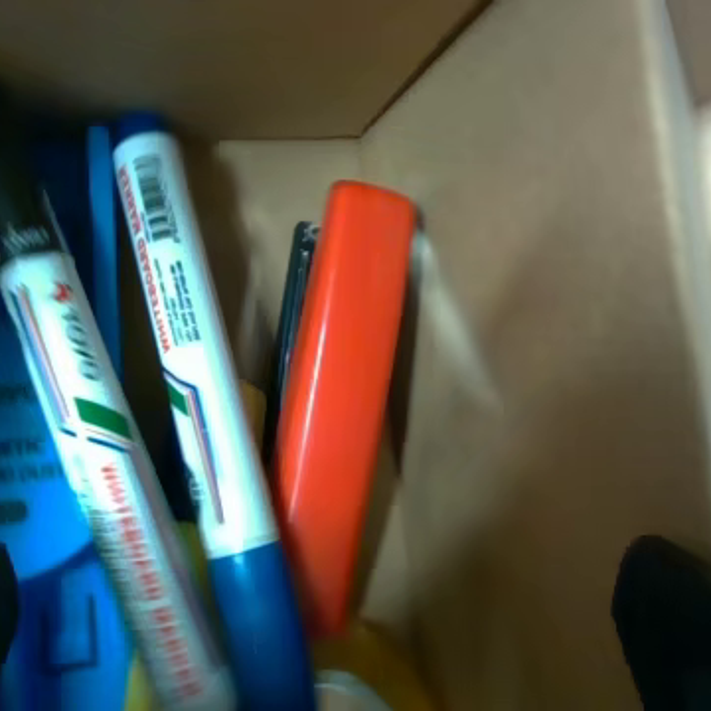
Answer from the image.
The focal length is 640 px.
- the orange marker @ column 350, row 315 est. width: 2.2 cm.
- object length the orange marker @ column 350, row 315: 8.9 cm.
